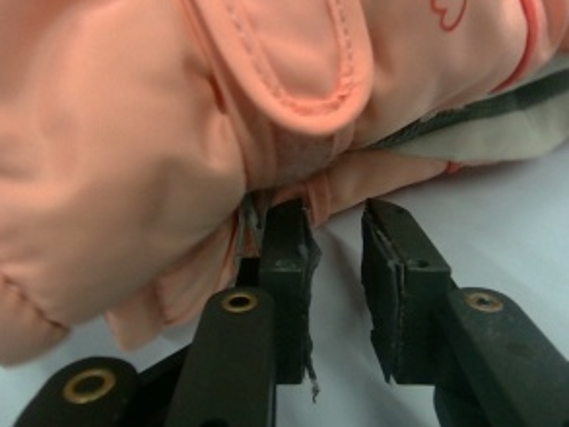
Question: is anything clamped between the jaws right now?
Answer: No, the jaws are open with nothing clamped

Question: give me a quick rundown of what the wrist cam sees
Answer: A padded peach-pink fabric item, maybe a jacket or other garment, fills the upper part of the view. It has a stitched tab, a dark grey strip and some red detailing, and it lies on a pale surface. Two black gripper jaws reach in from the bottom, open, right by the edge of the fabric.

Question: Now find how far the point at pixel (181, 105) is from the spot at (300, 426). Use inches.
Answer: 3.3

Question: In this picture, how far from the camera is the point at pixel (181, 105)? Use inches.
Answer: 2.7

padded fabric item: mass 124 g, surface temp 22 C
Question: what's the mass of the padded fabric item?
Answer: 124 g

Question: what depth is the spot at (55, 197) at
Use inches.
Answer: 2.6

Question: Estimate the camera's range to the spot at (350, 65). Use inches.
Answer: 2.9

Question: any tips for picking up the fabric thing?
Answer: Pinch a fold of the fabric firmly and lift slowly so it doesn't slip or snag.

